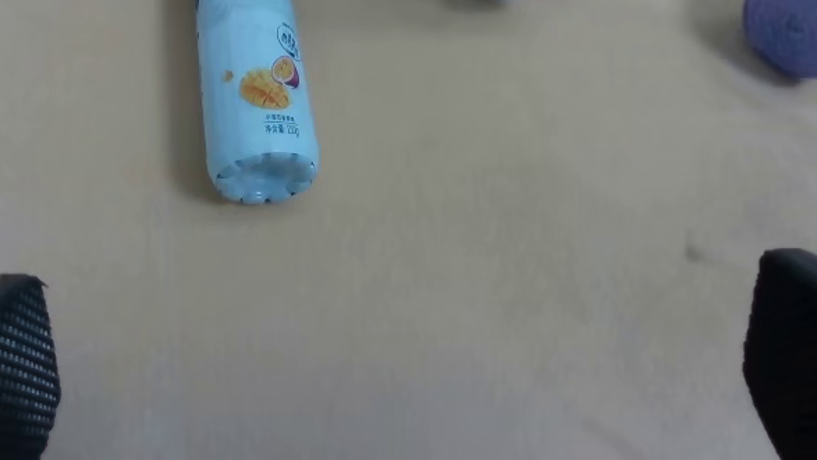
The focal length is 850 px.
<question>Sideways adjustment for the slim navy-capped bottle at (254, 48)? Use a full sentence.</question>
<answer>The TCP must translate sideways to align with the slim navy-capped bottle at (254, 48), by 2.2in left.</answer>
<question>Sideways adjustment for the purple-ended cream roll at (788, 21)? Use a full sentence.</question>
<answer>The TCP must translate sideways to align with the purple-ended cream roll at (788, 21), by 8.2in right.</answer>
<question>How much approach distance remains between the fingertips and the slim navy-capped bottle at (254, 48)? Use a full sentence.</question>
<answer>Only counting the approach direction, the slim navy-capped bottle at (254, 48) is forward of the fingertip plane by 10.7in.</answer>
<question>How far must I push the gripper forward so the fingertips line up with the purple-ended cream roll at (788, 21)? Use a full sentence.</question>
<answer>Looking down the gripper's axis, the fingertips are behind the purple-ended cream roll at (788, 21) by 12.4in.</answer>
